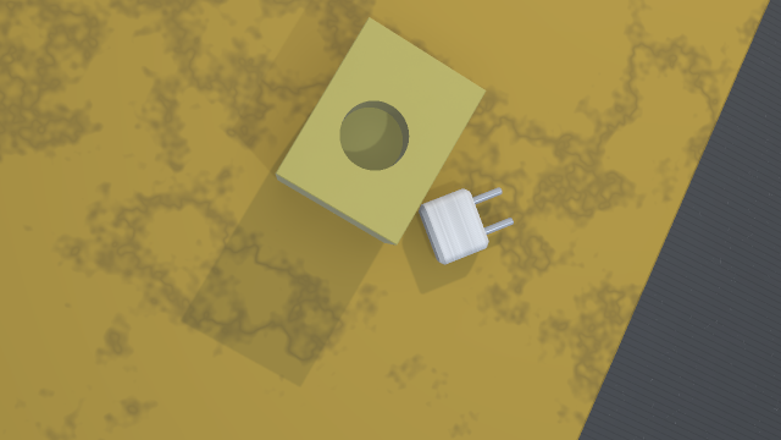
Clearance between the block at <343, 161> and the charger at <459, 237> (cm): 0.7 cm
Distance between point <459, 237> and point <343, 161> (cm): 8.8 cm
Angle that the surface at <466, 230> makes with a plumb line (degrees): 90 degrees
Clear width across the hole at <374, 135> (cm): 3.6 cm
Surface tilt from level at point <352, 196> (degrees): 0 degrees
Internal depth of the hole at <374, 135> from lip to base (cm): 2.1 cm
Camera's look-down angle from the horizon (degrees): 82 degrees
